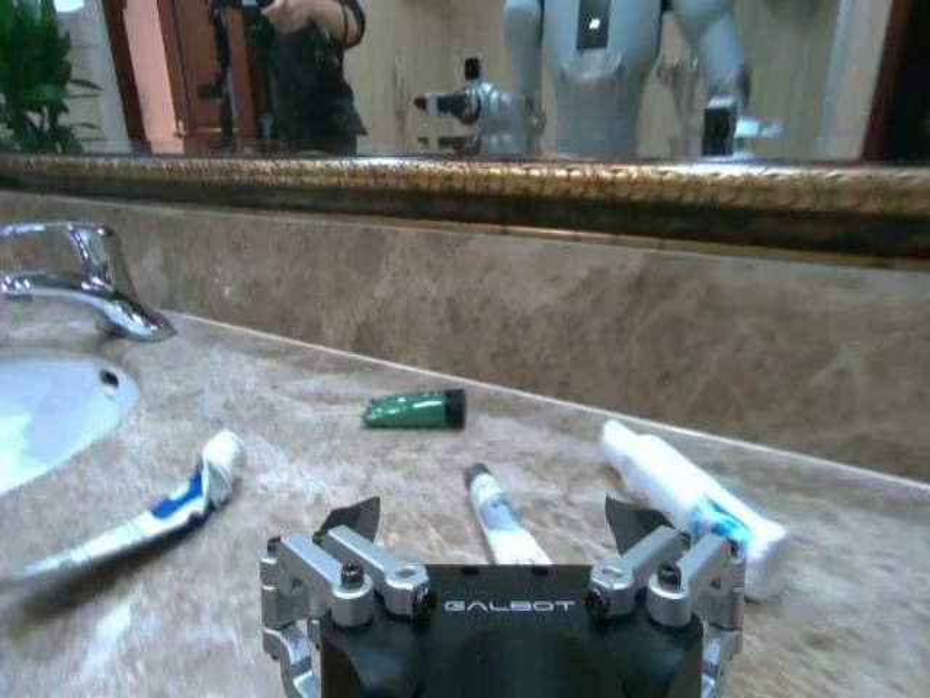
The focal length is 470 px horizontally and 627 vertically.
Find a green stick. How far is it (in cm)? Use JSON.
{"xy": [414, 412], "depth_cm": 44.7}
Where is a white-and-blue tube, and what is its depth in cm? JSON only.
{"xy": [143, 530], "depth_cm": 32.3}
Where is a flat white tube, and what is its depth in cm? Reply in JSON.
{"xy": [490, 509], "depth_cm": 33.0}
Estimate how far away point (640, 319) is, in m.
0.431
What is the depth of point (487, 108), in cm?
117.9
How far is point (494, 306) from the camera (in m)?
0.491
